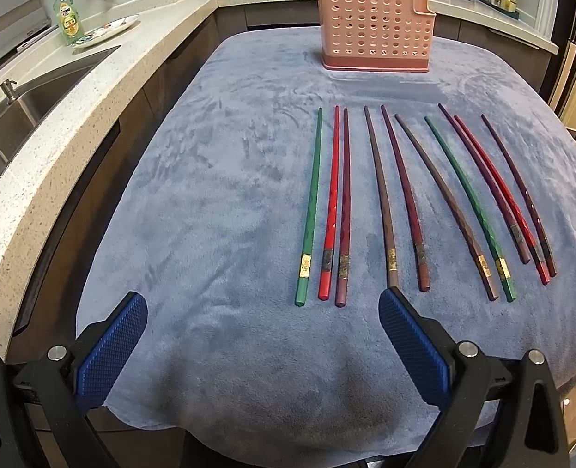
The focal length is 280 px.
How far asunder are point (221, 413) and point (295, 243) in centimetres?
14.2

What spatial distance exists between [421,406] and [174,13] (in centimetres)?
84.0

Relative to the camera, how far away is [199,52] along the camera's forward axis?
0.566 meters

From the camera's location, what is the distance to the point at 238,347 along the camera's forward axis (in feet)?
0.612

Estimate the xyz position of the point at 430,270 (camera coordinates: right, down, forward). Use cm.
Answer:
(11.4, 3.1, 20.6)

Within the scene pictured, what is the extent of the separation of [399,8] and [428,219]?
31.4cm

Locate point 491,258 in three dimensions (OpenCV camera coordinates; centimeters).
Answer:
(18.1, 2.6, 20.5)

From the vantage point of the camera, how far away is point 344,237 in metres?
0.227

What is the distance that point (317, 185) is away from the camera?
260 mm

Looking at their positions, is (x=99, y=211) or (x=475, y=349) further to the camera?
(x=99, y=211)

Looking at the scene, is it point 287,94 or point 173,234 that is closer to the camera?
point 173,234

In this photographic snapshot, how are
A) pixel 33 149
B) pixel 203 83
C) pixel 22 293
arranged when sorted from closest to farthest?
1. pixel 22 293
2. pixel 33 149
3. pixel 203 83

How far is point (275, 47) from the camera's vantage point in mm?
455

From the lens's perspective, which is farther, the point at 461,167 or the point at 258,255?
the point at 461,167

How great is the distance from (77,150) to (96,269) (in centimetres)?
13.6

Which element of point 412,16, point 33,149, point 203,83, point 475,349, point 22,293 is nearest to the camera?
point 475,349

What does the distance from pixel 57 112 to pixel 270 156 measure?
31.0 centimetres

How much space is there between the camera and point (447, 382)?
0.063 metres

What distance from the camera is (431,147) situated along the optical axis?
281mm

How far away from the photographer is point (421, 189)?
0.250 metres

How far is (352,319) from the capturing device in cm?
19.3

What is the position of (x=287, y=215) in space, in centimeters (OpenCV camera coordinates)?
(0.0, -1.6, 24.4)

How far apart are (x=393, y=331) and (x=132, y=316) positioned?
104 mm
